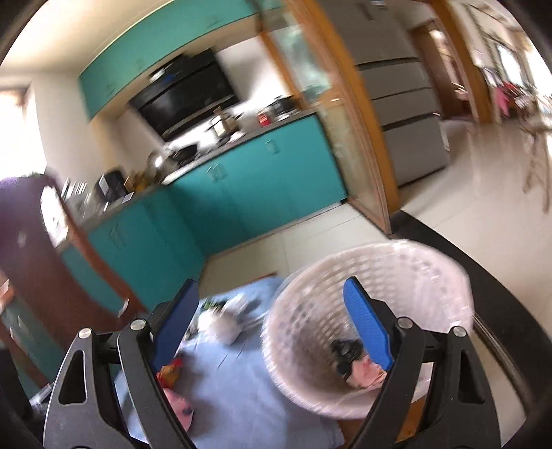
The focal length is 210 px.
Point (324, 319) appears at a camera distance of 0.371 m.
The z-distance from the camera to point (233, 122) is 1.576 m.
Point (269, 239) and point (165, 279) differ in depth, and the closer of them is point (165, 279).
